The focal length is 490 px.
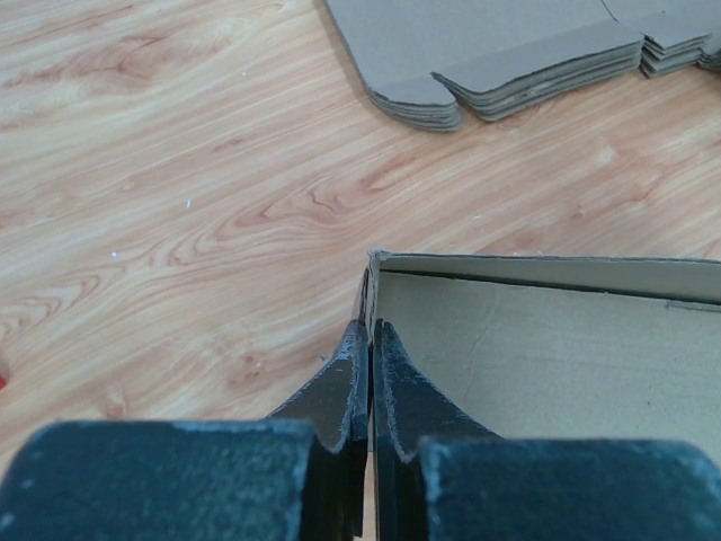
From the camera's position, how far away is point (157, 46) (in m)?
0.418

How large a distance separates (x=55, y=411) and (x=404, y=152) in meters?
0.311

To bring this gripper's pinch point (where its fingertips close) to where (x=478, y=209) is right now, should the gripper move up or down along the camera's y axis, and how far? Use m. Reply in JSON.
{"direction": "up", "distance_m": 0.067}

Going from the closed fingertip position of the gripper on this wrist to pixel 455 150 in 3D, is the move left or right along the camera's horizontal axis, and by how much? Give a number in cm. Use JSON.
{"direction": "right", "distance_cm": 7.5}

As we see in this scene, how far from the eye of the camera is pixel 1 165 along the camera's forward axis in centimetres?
37.7

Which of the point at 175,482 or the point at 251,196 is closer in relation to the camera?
the point at 175,482

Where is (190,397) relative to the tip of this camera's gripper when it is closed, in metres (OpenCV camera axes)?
(-0.117, 0.066, 0.180)

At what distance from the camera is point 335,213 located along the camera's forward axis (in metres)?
0.376

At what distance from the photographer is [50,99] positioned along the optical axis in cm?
39.7

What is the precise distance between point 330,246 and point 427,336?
0.649 ft

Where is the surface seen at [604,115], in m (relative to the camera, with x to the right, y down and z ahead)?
(0.213, -0.136, 0.417)

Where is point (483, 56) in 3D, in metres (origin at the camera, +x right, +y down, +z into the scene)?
(0.104, -0.181, 0.409)

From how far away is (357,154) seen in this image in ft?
1.291

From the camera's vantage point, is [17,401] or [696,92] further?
[696,92]

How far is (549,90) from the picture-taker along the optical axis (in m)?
0.393

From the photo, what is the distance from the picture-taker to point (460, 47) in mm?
415

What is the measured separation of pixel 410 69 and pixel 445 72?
1.14 inches

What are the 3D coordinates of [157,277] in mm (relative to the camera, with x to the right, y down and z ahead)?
(-146, 5, 354)

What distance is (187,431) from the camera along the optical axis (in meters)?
0.034

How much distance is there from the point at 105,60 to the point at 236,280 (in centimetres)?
22.6

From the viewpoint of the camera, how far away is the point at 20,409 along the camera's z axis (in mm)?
322

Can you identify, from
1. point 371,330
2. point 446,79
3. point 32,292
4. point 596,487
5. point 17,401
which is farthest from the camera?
point 446,79

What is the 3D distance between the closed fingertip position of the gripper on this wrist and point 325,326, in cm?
20.2

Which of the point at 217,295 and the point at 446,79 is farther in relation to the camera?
the point at 446,79

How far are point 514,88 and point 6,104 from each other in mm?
402

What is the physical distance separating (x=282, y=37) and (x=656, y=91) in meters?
0.337

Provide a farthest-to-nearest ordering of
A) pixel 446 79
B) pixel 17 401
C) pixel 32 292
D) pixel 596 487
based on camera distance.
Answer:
pixel 446 79, pixel 32 292, pixel 17 401, pixel 596 487
